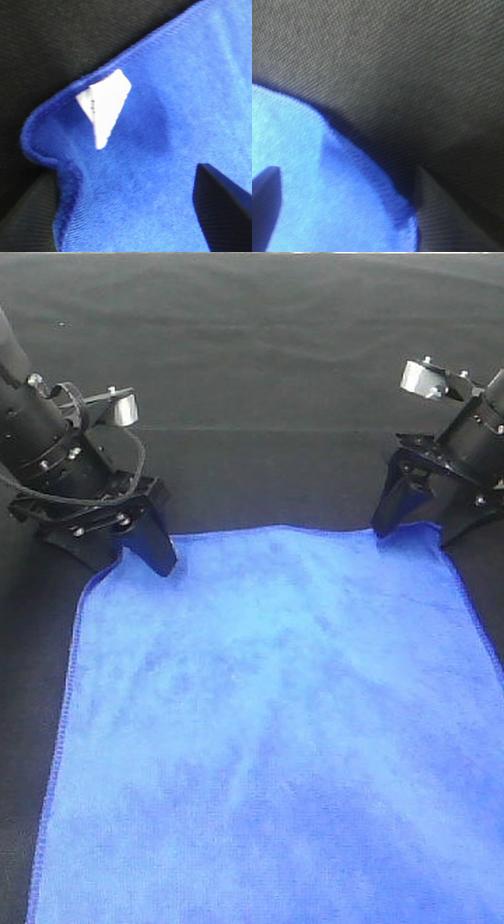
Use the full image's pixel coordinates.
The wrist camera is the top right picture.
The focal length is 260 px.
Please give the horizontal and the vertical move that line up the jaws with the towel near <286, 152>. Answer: 3.4 cm left; 0.3 cm up.
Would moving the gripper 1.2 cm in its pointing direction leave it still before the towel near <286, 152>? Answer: Yes.
